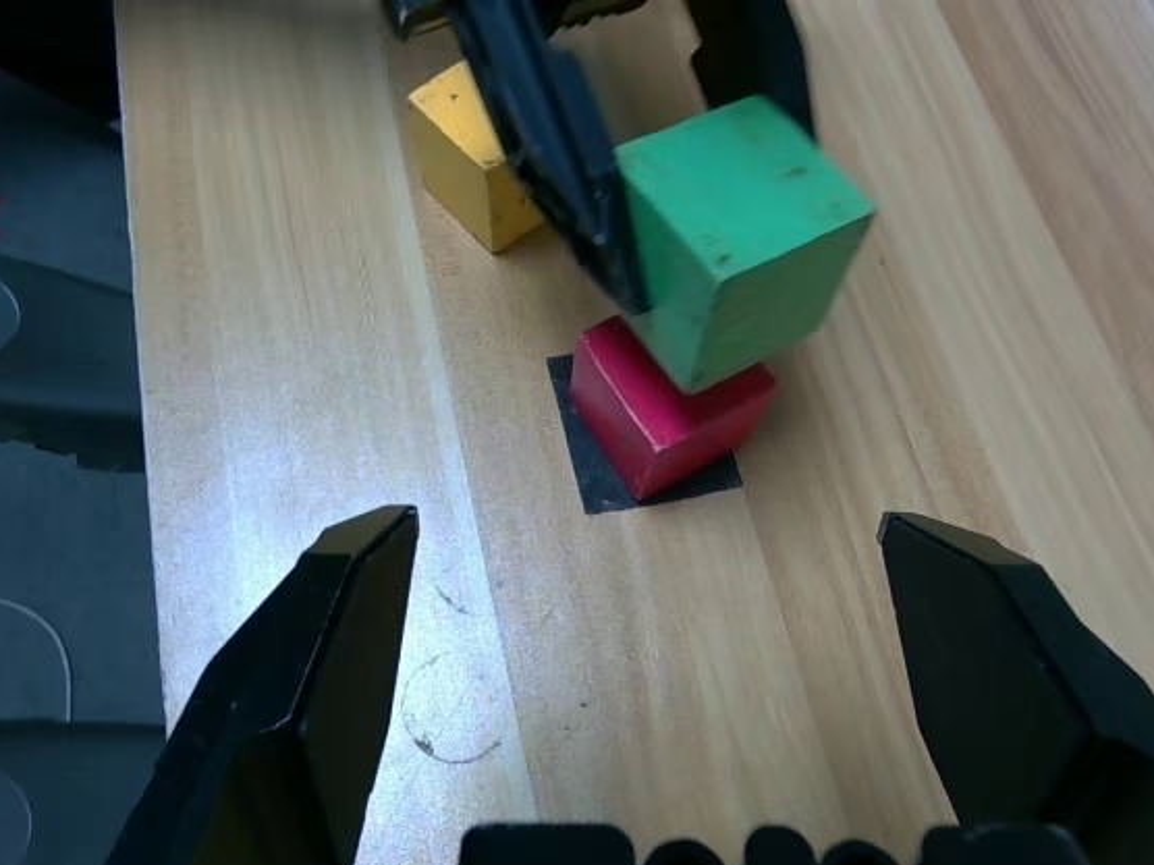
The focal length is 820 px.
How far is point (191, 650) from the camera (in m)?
0.215
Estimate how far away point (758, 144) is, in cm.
17.5
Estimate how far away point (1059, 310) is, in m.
0.272
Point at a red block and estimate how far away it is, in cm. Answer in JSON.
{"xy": [658, 434], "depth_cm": 20.5}
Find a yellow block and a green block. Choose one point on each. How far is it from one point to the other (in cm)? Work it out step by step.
Yellow block: pixel (470, 177), depth ≈ 24.2 cm
Green block: pixel (750, 227), depth ≈ 16.2 cm
Difference in the image plane ≈ 7.8 cm
Depth difference = 24.2 − 16.2 = 8.0 cm
Total distance = √(difference in the image plane² + depth difference²) = √(7.8² + 8.0²) = 11.2 cm
